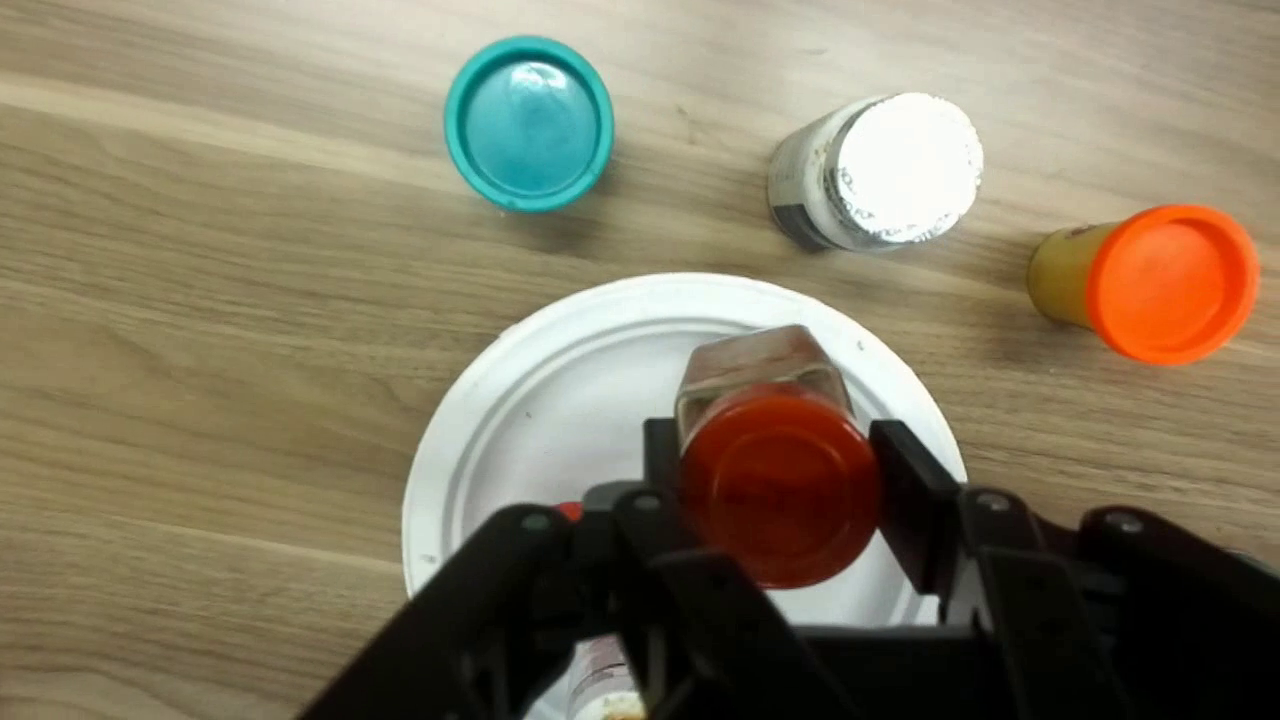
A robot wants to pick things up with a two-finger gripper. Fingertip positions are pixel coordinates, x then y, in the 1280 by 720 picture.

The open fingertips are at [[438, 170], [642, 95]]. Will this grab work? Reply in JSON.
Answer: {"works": true}

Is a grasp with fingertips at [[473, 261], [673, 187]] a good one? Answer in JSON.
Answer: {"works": false, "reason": "slips"}

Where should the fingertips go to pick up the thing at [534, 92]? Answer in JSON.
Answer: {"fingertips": [[466, 214], [617, 58]]}

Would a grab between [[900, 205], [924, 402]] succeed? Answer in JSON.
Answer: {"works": false, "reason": "finger_hits_object"}

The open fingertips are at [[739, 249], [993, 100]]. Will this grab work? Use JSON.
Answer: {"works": true}

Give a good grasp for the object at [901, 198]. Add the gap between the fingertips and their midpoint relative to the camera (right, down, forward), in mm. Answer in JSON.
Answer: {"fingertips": [[848, 68], [879, 278]], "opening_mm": 64, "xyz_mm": [68, -58, 225]}

